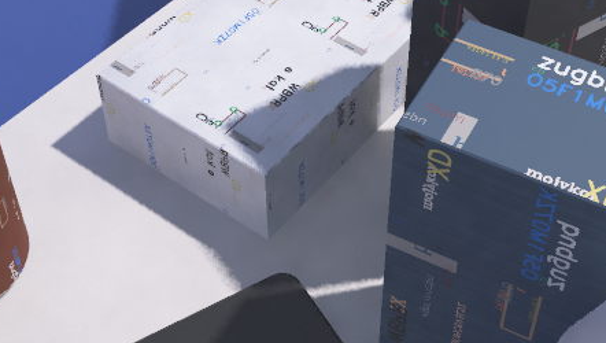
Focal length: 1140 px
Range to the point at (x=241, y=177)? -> around 0.562 m
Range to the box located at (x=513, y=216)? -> around 0.404 m
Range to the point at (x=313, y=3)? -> around 0.627 m
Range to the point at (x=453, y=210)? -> around 0.419 m
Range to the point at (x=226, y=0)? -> around 0.629 m
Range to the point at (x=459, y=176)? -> around 0.404 m
